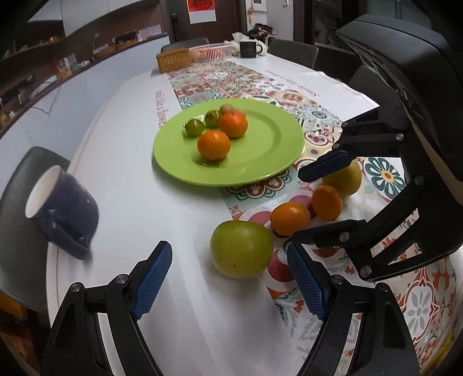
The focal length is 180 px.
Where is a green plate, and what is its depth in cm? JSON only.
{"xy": [272, 143], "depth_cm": 23.6}
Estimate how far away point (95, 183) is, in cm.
23.2
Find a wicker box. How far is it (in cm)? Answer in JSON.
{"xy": [176, 59], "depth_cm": 60.3}
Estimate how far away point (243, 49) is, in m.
0.651
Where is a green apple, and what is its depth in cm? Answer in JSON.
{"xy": [242, 247], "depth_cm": 11.5}
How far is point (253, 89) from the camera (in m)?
0.382
